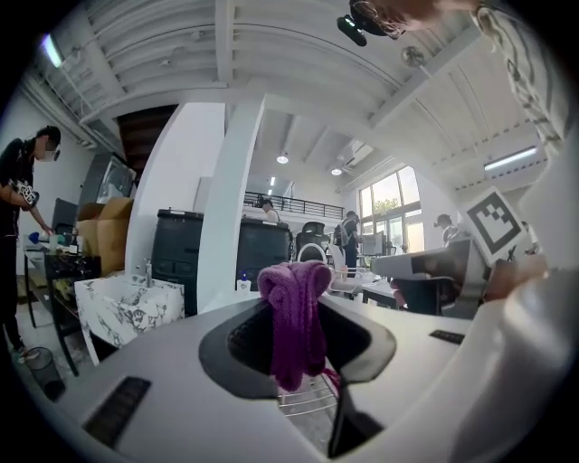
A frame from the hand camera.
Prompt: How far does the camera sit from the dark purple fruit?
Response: no dark purple fruit in view

